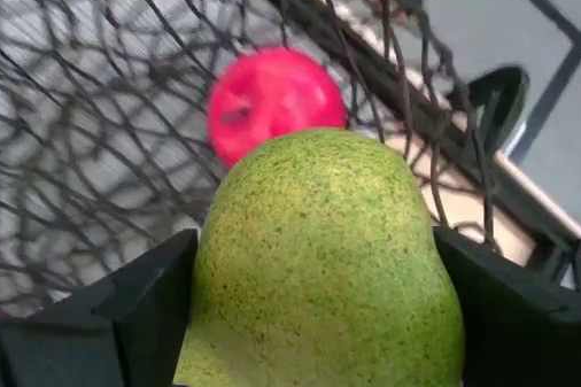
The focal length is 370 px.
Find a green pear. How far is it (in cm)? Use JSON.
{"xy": [325, 304], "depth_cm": 7.5}
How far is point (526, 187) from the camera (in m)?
0.317
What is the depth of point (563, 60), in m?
1.445
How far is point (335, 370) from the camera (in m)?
0.074
